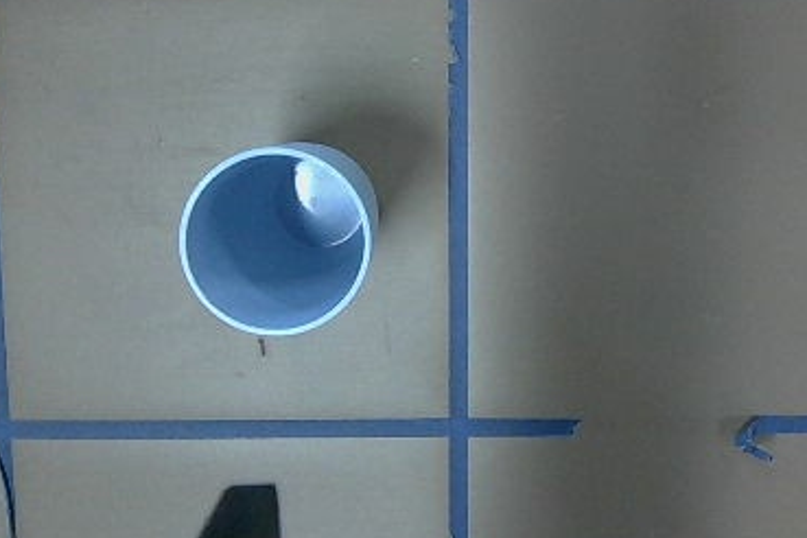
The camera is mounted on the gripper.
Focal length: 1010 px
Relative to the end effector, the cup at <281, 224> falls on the left.
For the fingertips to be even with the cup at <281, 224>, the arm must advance 14 inches.
